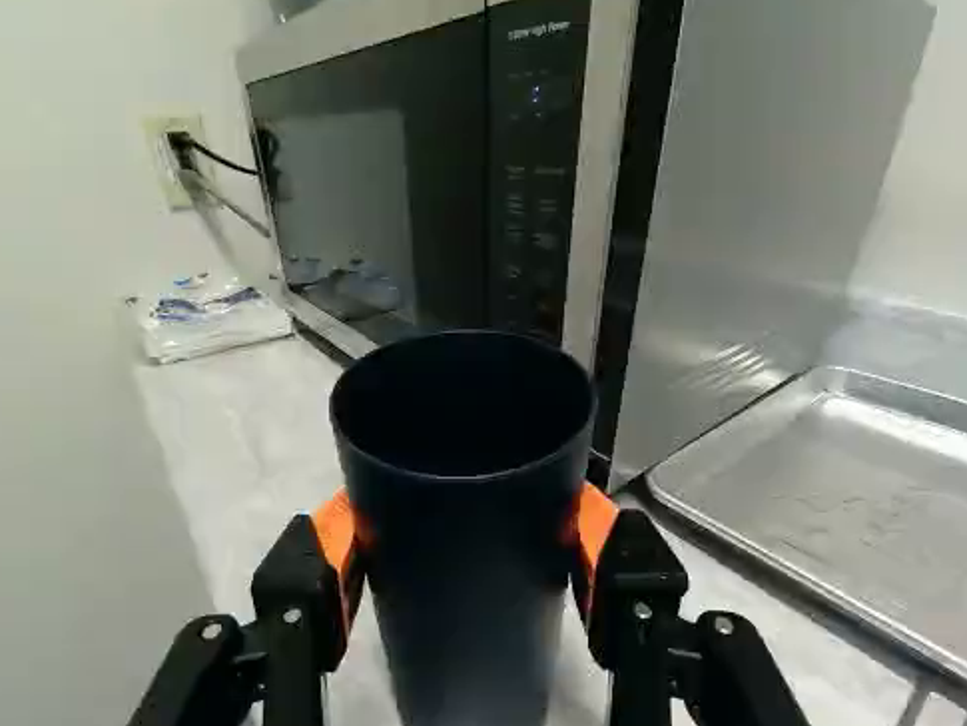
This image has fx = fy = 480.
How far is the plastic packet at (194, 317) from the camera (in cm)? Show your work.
Real size ≈ 15.5 cm
Opposite edges: (143, 329), (271, 300)
Size in the image = √((271 - 143)² + (329 - 300)²) = 131 px
Distance from the camera = focal length · real size / size in the image = 480 · 15.5 / 131 = 56.8 cm
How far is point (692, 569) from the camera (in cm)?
28.8
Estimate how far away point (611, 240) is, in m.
0.213
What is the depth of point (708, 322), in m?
0.299
